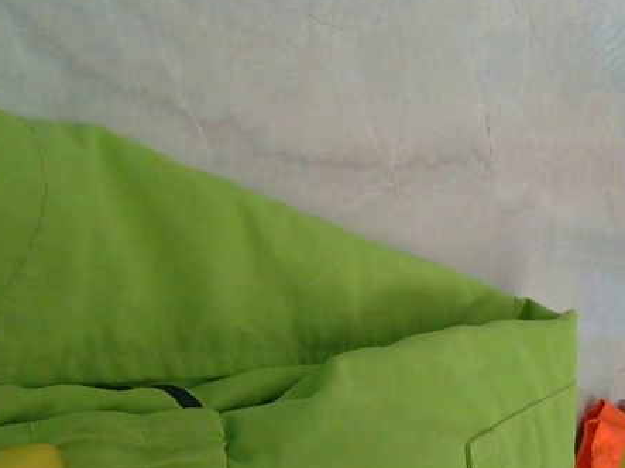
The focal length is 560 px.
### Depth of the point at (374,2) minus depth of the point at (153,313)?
About 48 millimeters.

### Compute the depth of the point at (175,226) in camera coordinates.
It's 124 millimeters away.

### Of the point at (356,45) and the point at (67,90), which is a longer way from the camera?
The point at (356,45) is the farther one.

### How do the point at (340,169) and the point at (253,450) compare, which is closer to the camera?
The point at (253,450) is in front.

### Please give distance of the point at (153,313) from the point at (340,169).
My estimate is 73 millimeters.

